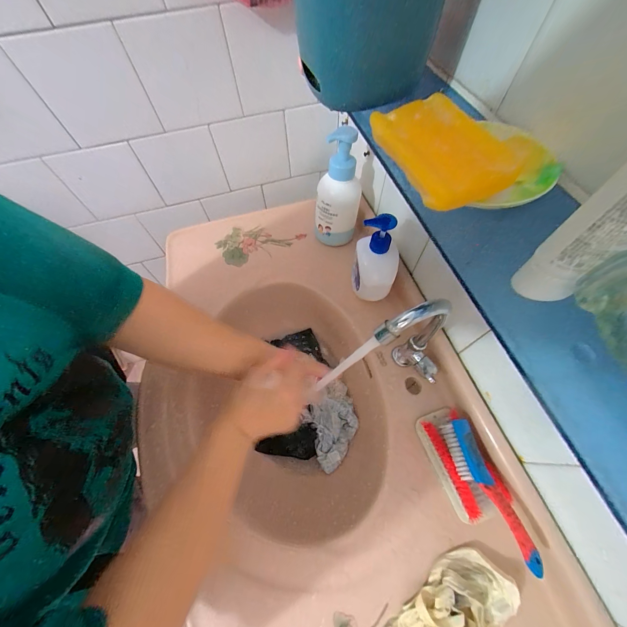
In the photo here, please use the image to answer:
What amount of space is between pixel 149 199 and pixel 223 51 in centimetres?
32.4

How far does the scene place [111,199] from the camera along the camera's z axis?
22.54 inches

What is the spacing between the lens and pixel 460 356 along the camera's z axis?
16.05 inches

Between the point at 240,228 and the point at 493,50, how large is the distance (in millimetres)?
471

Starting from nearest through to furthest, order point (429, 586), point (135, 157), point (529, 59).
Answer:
1. point (529, 59)
2. point (429, 586)
3. point (135, 157)

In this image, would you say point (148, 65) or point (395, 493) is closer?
point (395, 493)

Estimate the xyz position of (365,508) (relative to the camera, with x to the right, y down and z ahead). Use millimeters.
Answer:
(69, 259, 360)

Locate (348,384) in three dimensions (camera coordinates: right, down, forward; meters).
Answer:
(0.067, 0.136, 0.515)

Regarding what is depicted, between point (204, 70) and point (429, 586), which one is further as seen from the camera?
point (204, 70)

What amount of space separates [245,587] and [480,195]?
46.2 centimetres

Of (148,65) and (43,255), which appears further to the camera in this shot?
(148,65)

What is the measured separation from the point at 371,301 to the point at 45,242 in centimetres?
42.8

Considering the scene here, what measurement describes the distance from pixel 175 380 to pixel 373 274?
0.35 metres

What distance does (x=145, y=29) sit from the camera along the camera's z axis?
38.6 centimetres

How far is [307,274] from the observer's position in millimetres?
533

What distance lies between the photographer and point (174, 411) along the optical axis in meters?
0.40

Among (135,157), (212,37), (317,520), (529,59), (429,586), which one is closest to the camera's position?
(529,59)

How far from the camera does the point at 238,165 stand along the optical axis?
1.973 ft

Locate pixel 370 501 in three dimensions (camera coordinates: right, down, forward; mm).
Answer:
(77, 252, 364)

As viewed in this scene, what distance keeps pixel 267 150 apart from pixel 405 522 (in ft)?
2.32

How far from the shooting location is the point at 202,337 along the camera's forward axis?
339mm

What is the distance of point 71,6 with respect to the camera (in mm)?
350

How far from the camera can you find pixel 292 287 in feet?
1.71
